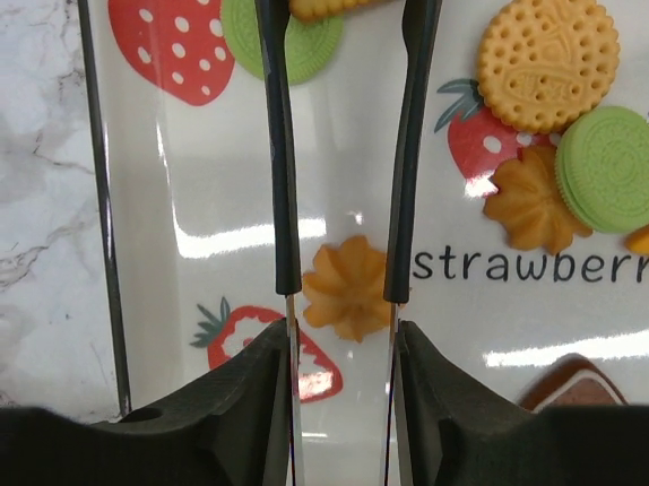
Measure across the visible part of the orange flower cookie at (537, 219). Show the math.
True size ≈ 4.0 cm
Edge pixels: (510, 160), (552, 253)
Size in the image = √((552 − 510)² + (253 − 160)²) = 102 px
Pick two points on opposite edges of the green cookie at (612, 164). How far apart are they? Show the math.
True size ≈ 4.3 cm
Edge pixels: (612, 106), (612, 232)
Size in the image = 232 − 106 = 126 px
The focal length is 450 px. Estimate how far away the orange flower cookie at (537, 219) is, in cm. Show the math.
Distance = focal length × true size / size in the image = 450 × 4.0 / 102 = 17.6 cm
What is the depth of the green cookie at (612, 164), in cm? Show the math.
Distance = focal length × true size / size in the image = 450 × 4.3 / 126 = 15.4 cm
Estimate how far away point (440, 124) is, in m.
0.17
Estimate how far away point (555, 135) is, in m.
0.17
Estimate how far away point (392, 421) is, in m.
0.19
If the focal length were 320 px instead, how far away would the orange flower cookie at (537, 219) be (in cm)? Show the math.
Distance = focal length × true size / size in the image = 320 × 4.0 / 102 = 12.5 cm
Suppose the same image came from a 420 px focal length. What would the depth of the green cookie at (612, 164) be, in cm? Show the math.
Distance = focal length × true size / size in the image = 420 × 4.3 / 126 = 14.3 cm
